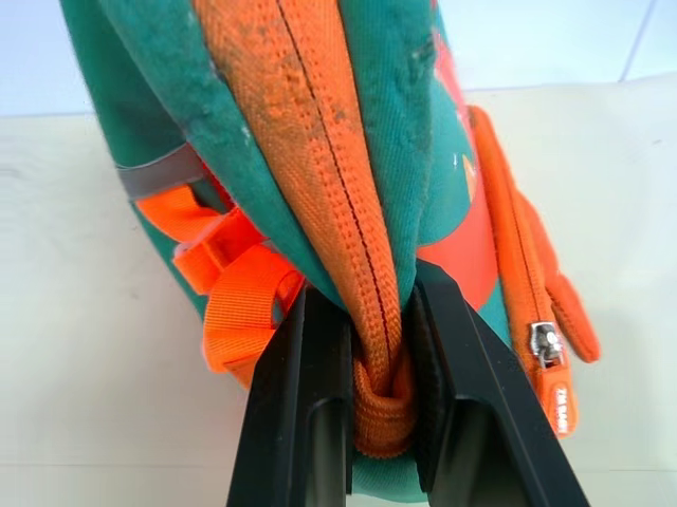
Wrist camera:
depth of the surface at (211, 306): 108 mm
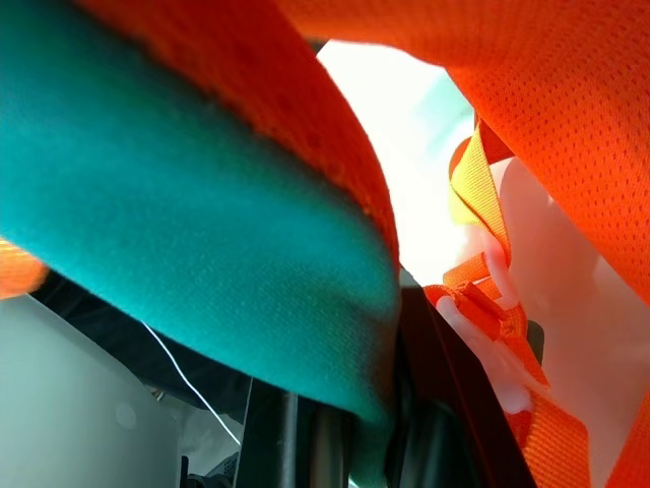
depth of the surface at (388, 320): 61 mm
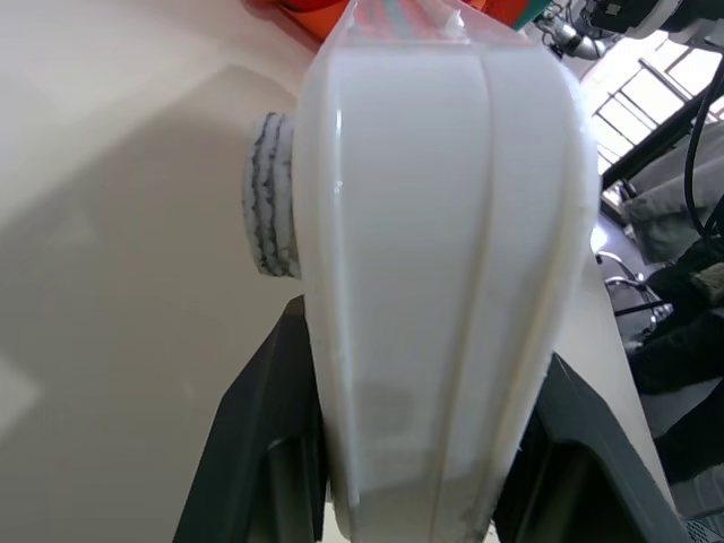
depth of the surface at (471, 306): 57 mm
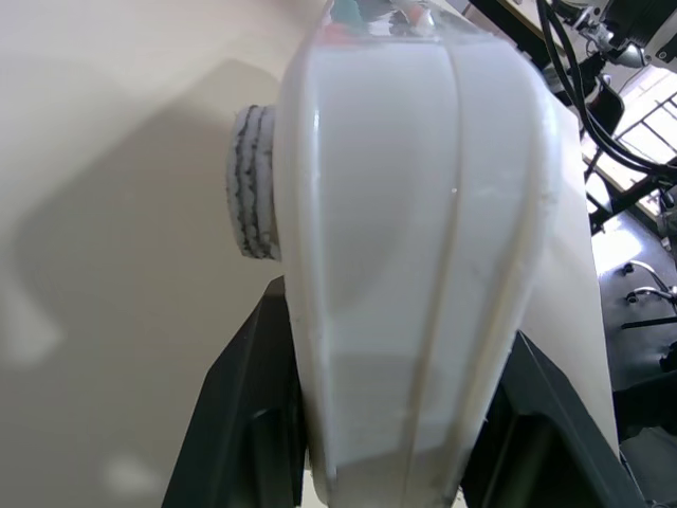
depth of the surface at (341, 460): 64 mm
